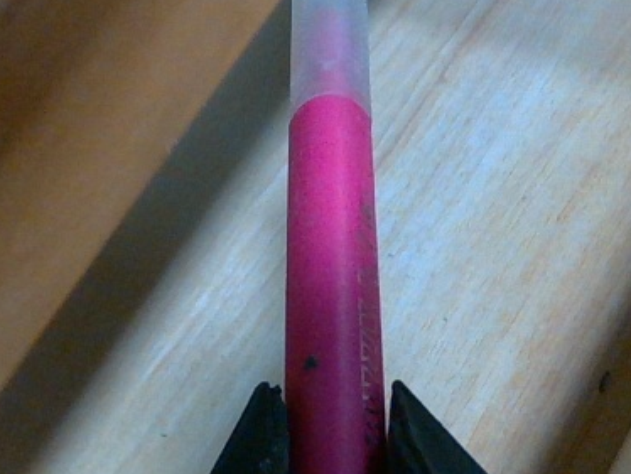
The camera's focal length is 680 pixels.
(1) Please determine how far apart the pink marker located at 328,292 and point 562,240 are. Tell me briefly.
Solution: About 176 millimeters.
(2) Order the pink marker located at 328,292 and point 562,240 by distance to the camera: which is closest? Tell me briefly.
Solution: The pink marker located at 328,292, I think.
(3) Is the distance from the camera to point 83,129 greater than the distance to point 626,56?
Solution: No
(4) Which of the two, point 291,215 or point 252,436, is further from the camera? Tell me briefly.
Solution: Point 291,215, I'd say.
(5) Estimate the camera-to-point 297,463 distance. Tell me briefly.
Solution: It's roughly 87 millimeters from the lens.
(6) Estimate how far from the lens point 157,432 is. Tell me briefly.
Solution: Approximately 252 millimeters.
